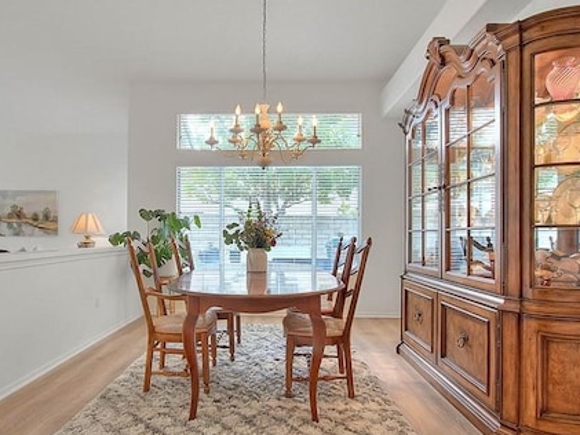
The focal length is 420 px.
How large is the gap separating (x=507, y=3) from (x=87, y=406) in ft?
12.4

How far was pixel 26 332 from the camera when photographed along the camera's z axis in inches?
115

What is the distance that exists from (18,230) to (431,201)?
6609mm

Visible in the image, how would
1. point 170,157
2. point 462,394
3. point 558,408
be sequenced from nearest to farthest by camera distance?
1. point 558,408
2. point 462,394
3. point 170,157

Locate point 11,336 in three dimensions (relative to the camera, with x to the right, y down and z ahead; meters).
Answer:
(-1.93, 0.82, 2.74)

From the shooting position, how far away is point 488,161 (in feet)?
8.43

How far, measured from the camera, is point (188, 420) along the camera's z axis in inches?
91.8

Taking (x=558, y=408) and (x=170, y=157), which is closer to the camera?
(x=558, y=408)

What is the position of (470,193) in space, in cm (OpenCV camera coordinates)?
(114, -15, 279)

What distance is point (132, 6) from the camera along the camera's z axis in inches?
157

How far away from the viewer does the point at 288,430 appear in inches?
89.1

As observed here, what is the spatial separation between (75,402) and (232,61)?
3893 mm

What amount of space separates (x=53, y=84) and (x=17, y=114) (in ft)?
4.33

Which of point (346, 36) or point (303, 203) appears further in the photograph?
point (303, 203)

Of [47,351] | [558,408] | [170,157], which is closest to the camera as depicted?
[558,408]

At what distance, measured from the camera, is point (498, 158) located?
239 centimetres

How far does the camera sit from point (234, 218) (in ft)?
18.2

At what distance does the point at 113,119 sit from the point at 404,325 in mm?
5210

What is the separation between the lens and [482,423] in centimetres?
236

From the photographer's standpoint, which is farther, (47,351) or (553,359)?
(47,351)

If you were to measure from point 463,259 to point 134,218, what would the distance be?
4095 mm

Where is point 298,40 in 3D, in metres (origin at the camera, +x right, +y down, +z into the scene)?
(0.07, -1.86, 4.57)

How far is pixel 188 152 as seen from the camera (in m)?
5.47
